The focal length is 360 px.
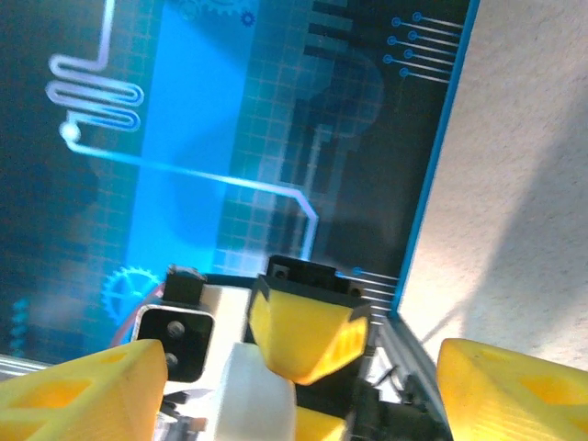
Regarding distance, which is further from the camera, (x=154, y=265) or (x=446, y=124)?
(x=154, y=265)

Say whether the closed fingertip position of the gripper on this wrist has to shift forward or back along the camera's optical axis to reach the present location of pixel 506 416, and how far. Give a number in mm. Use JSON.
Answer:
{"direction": "back", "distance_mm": 29}

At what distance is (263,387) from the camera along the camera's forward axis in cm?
11.4

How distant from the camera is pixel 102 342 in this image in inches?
32.83

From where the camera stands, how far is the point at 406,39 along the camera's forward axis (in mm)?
732

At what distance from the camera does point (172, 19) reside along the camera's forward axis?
0.731 metres

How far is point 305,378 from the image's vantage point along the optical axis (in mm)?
122

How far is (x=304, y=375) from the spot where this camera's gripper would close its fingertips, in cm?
3.4

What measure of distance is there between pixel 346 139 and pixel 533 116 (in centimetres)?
38.3

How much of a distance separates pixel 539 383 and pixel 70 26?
0.944 metres

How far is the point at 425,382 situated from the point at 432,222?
0.275 m

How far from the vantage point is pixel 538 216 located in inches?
14.77

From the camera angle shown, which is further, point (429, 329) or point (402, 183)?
point (402, 183)

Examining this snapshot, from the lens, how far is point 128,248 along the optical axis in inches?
31.30

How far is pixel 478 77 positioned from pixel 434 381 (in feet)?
1.599

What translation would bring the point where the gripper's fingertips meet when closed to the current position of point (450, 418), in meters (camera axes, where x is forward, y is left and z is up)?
(-0.006, -0.037, -0.013)

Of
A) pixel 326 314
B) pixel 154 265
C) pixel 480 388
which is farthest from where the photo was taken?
pixel 154 265

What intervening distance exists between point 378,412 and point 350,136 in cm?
51.9

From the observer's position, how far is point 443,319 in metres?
0.535

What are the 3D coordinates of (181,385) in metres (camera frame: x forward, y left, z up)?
(0.201, 0.064, -0.091)

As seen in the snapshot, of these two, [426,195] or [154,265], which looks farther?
[154,265]

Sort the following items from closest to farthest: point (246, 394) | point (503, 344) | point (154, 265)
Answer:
point (246, 394) < point (503, 344) < point (154, 265)

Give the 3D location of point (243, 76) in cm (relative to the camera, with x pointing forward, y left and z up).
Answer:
(74.5, 10.9, 30.7)

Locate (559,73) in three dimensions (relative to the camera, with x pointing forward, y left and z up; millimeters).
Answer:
(390, -289, 165)

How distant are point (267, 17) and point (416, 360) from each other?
2.329 ft

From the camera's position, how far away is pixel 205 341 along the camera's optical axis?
19.9cm

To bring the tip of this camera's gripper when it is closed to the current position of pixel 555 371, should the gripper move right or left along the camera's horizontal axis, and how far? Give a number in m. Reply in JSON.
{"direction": "right", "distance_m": 0.051}
